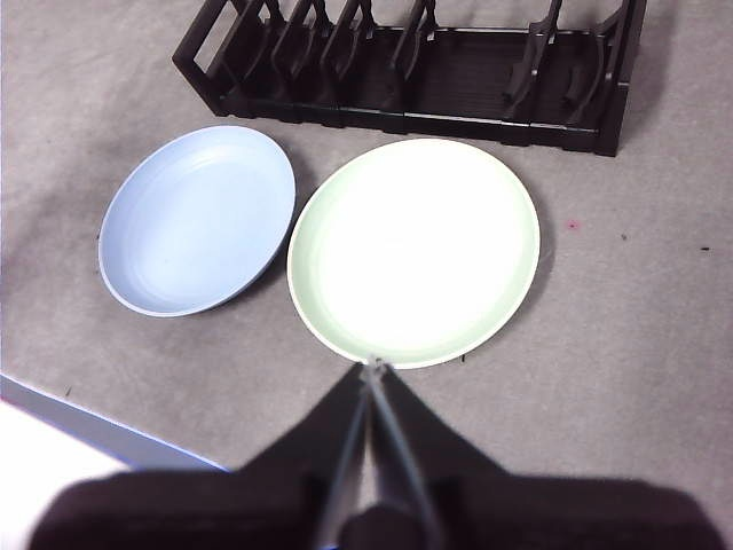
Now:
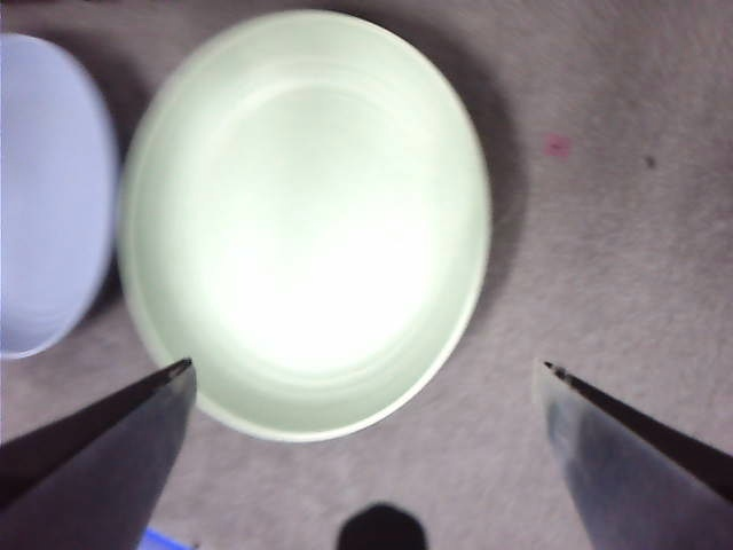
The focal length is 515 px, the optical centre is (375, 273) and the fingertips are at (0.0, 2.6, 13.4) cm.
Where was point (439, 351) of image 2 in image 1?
[494, 324]
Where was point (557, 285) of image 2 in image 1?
[572, 296]
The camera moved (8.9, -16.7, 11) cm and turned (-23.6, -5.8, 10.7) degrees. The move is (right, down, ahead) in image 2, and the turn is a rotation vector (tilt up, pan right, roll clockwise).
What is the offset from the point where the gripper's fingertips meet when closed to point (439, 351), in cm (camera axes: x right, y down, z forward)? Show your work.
Same point in image 1: (494, 324)
Lens distortion: small
Corrected for the turn = (494, 324) rotated by (23.6, 5.8, -10.7) degrees = (546, 74)
Parallax in y = 74 - 351 = -277 px
Pixels from centre = 74 - 273 = -199 px
Depth = (focal length * move down - pixels from centre * move ahead) / parallax = (515 * (-16.7) - (-199) * 11) / (-277) = (-8600.5 - (-2189)) / (-277) = -6411.5 / (-277) = 23.1 cm
Right of the camera = (x - centre x) * depth / focal length = (439 - 375) * 23.1 / 515 = 2.9 cm
Down from the camera = (y - centre y) * depth / focal length = (351 - 273) * 23.1 / 515 = 3.5 cm
From the fingertips = (right, down, depth) - fingertips = (2.9, 3.5, 23.1) - (0.0, 2.6, 13.4) = (2.9, 0.9, 9.7) cm
Between the fingers? no
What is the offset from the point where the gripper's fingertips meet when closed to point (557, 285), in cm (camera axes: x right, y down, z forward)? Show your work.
Same point in image 1: (572, 296)
Lens distortion: small
Corrected for the turn = (572, 296) rotated by (23.6, 5.8, -10.7) degrees = (635, 22)
Parallax in y = 22 - 285 = -263 px
Pixels from centre = 22 - 273 = -251 px
Depth = (focal length * move down - pixels from centre * move ahead) / parallax = (515 * (-16.7) - (-251) * 11) / (-263) = (-8600.5 - (-2761)) / (-263) = -5839.5 / (-263) = 22.2 cm
Right of the camera = (x - centre x) * depth / focal length = (557 - 375) * 22.2 / 515 = 7.8 cm
Down from the camera = (y - centre y) * depth / focal length = (285 - 273) * 22.2 / 515 = 0.5 cm
From the fingertips = (right, down, depth) - fingertips = (7.8, 0.5, 22.2) - (0.0, 2.6, 13.4) = (7.8, -2.1, 8.8) cm
Between the fingers? no
